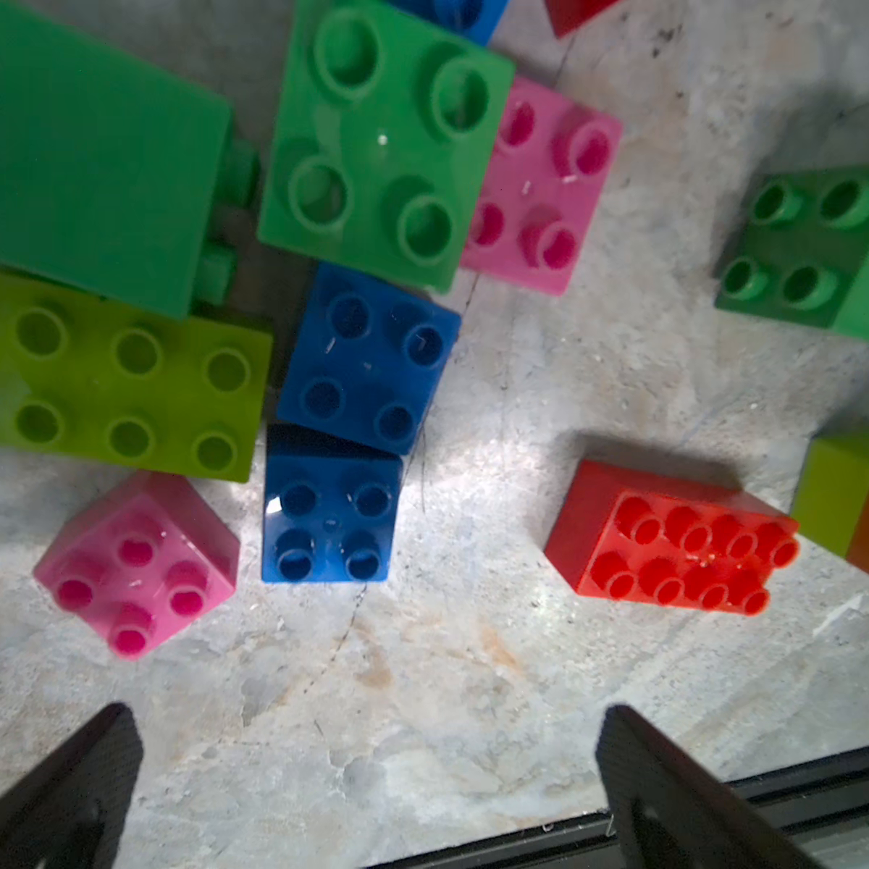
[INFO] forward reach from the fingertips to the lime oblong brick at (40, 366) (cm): 2.4
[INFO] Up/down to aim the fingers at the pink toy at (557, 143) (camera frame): up
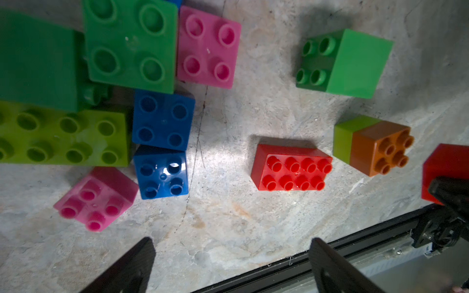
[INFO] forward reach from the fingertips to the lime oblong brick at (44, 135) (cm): 1.5
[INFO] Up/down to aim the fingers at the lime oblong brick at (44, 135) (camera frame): up
